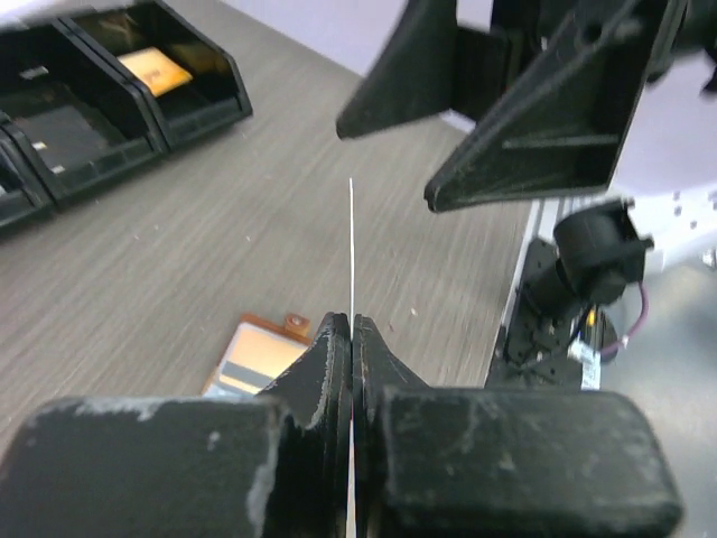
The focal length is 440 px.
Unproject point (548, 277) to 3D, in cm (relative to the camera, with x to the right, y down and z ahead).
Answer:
(21.1, 0.7, 49.1)

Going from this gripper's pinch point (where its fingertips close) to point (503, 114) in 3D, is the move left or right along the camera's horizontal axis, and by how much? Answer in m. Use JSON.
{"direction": "right", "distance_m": 0.058}

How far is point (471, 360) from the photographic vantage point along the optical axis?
1.520 ft

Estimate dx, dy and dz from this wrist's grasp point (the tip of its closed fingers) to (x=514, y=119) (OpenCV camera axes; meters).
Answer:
(0.062, -0.076, 0.017)

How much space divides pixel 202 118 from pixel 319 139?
15.6 centimetres

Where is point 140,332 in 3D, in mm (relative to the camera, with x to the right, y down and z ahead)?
(-191, 53, 382)

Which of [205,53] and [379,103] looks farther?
[205,53]

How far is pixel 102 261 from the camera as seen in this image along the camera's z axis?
0.407 m

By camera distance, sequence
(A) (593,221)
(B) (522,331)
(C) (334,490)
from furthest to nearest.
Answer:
1. (B) (522,331)
2. (A) (593,221)
3. (C) (334,490)

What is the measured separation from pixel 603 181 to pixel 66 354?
0.398 meters

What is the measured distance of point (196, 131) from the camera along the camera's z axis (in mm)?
485

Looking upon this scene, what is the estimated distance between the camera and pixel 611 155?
18.0 centimetres

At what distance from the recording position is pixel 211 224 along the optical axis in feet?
1.518

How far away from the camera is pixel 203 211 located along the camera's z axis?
470mm

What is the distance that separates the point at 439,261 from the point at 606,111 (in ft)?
1.163

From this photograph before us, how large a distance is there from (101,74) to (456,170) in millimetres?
435

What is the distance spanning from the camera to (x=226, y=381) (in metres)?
0.370

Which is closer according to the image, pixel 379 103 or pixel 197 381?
pixel 379 103

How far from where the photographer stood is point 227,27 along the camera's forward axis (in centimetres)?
66.5

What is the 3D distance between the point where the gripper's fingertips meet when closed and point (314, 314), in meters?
0.295

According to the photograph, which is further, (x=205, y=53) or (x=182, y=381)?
(x=205, y=53)

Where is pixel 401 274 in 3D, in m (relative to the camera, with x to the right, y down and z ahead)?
(0.048, 0.003, 0.499)

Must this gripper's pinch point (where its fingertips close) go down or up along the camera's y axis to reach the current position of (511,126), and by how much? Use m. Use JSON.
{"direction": "up", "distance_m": 0.074}

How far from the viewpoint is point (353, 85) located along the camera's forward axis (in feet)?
2.210

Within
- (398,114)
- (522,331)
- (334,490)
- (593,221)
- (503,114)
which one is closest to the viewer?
(334,490)

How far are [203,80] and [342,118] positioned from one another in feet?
1.262

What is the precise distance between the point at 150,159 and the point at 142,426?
0.483 m
